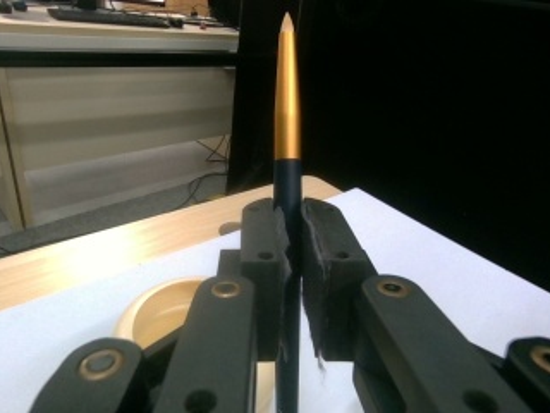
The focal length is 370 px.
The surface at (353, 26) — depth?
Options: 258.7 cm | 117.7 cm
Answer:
117.7 cm
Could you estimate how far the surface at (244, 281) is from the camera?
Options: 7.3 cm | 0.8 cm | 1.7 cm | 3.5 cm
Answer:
7.3 cm
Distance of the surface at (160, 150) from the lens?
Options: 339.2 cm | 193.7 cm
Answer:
193.7 cm
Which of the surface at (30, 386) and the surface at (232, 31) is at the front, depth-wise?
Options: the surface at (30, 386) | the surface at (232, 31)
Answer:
the surface at (30, 386)
